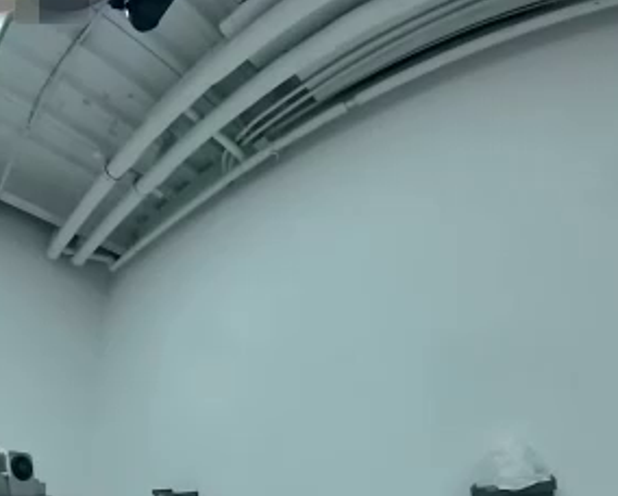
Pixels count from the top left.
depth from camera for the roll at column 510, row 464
Maybe 481 millimeters.
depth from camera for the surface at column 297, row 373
Maybe 986 millimeters.
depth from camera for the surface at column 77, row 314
Maybe 1966 millimeters.
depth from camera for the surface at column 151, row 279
Maybe 1905 millimeters.
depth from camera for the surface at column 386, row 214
Maybe 1114 millimeters.
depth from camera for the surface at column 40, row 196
Maybe 1902 millimeters.
